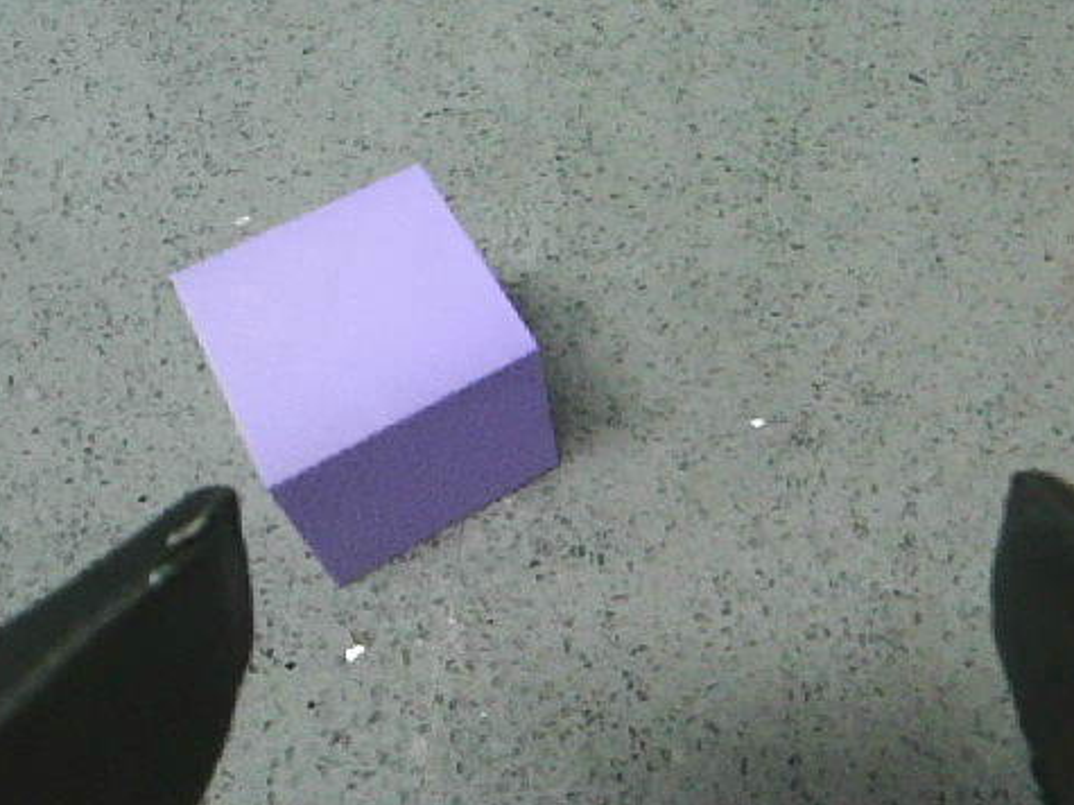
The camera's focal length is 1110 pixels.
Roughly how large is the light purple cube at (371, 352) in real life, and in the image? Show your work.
Real span ≈ 8.1 cm
Opposite edges: (307, 215), (450, 522)
Apparent span = √((450 - 307)² + (522 - 215)²) = 339 px
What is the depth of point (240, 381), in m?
0.232
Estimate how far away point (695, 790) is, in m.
0.242
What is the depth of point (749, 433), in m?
0.288
